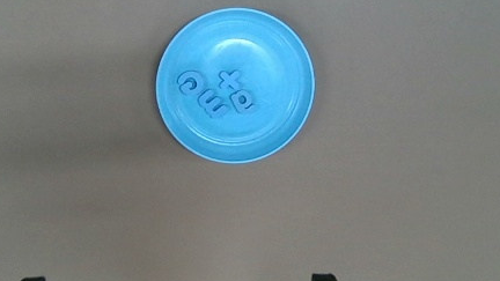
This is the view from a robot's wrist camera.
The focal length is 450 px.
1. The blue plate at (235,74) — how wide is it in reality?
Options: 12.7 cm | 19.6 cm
19.6 cm
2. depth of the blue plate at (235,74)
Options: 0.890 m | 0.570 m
0.570 m
